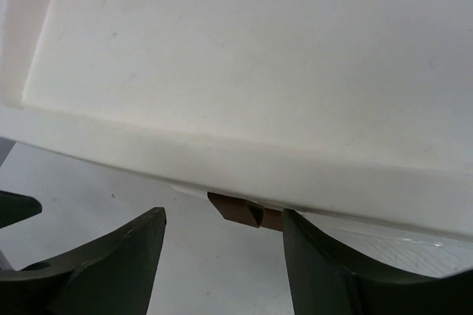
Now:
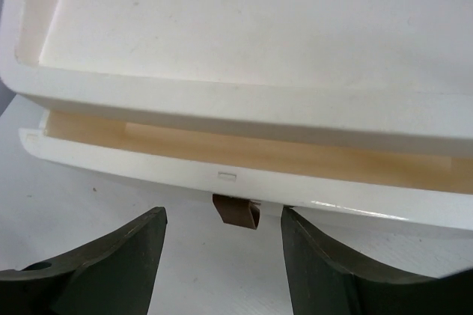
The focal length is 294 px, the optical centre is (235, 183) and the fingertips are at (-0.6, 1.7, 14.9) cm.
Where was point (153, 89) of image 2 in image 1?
[123, 140]
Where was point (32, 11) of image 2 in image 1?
[12, 46]
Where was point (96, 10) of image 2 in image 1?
[77, 42]
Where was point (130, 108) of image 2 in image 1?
[99, 162]
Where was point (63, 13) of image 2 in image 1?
[46, 44]
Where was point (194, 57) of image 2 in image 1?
[172, 100]
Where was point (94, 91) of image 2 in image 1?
[66, 138]
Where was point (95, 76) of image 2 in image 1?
[68, 121]
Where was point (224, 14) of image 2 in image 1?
[205, 48]
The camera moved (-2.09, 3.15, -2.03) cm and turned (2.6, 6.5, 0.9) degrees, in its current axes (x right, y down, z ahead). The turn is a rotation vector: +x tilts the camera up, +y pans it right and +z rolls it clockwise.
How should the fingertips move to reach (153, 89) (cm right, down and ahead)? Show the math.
Same point in image 1: (123, 140)
Lens distortion: small
Without the rotation = (123, 140) rotated by (-2.6, -6.5, -0.9) degrees = (83, 154)
Disparity in x = 83 - 153 = -70 px
Pixels from centre = 83 - 235 = -152 px
Depth = (focal length * move right - pixels from centre * move ahead) / disparity = (294 * (-2.09) - (-152) * (-2.03)) / (-70) = (-614.46 - 308.56) / (-70) = -923.02 / (-70) = 13.2 cm
Right of the camera = (x - centre x) * depth / focal length = (153 - 235) * 13.2 / 294 = -3.7 cm
Down from the camera = (y - centre y) * depth / focal length = (89 - 183) * 13.2 / 294 = -4.2 cm
Offset = (right, down, depth) - fingertips = (-3.7, -4.2, 13.2) - (-0.6, 1.7, 14.9) = (-3.1, -5.9, -1.7) cm
If I closed now, would that point be between the fingertips? no
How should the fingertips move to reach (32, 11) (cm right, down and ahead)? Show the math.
Same point in image 1: (12, 46)
Lens distortion: small
Without the rotation = (12, 46) rotated by (-2.6, -6.5, -0.9) degrees = (-42, 53)
Disparity in x = -42 - 32 = -74 px
Pixels from centre = -42 - 235 = -277 px
Depth = (focal length * move right - pixels from centre * move ahead) / disparity = (294 * (-2.09) - (-277) * (-2.03)) / (-74) = (-614.46 - 562.31) / (-74) = -1176.77 / (-74) = 15.9 cm
Right of the camera: about -11.1 cm
Down from the camera: about -9.4 cm
Offset = (right, down, depth) - fingertips = (-11.1, -9.4, 15.9) - (-0.6, 1.7, 14.9) = (-10.5, -11.1, 1.0) cm
If I closed now, would that point be between the fingertips? no
